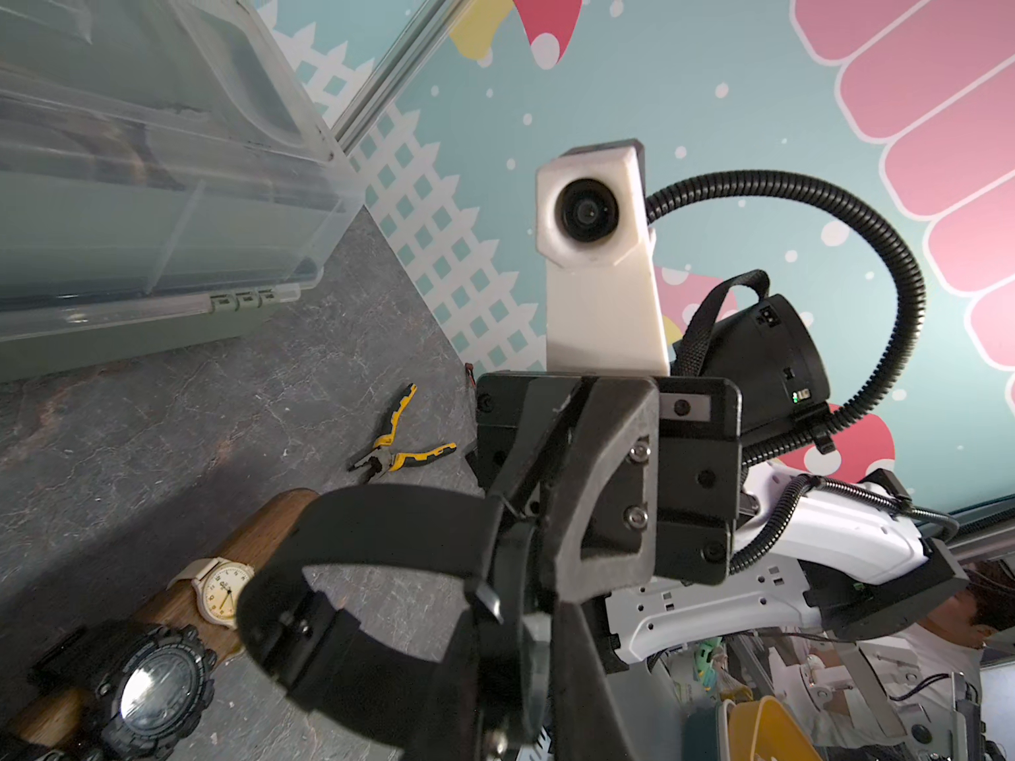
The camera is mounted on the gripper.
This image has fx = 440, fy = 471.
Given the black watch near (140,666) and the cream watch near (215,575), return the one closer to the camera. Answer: The black watch.
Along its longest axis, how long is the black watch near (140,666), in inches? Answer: Roughly 3 inches.
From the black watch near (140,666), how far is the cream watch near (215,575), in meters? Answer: Roughly 0.05 meters.
